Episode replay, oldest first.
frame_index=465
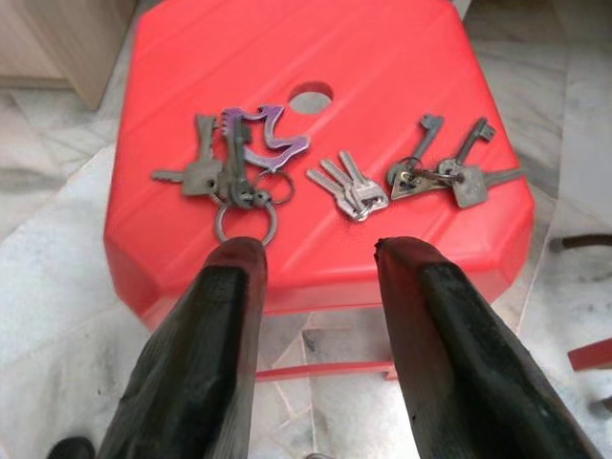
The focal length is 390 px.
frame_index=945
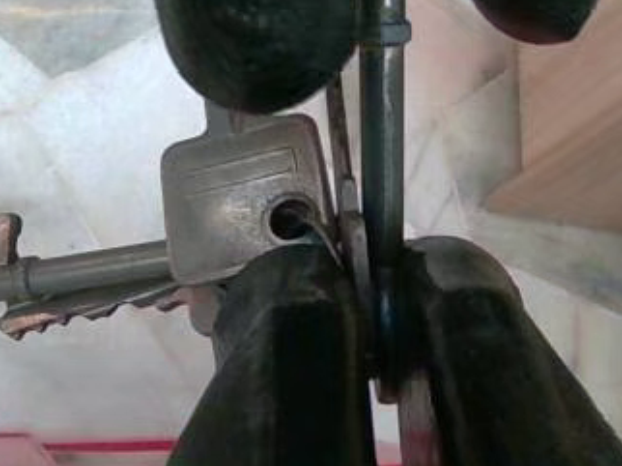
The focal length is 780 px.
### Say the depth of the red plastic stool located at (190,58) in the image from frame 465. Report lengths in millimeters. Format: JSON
{"result_mm": 276}

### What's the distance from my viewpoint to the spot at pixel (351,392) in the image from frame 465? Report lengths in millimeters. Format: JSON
{"result_mm": 580}

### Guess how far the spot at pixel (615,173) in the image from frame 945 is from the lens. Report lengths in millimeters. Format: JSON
{"result_mm": 793}

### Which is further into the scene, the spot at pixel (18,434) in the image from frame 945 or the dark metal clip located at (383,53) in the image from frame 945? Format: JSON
{"result": "spot at pixel (18,434) in the image from frame 945"}

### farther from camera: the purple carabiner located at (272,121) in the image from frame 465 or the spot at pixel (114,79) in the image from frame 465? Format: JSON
{"result": "spot at pixel (114,79) in the image from frame 465"}

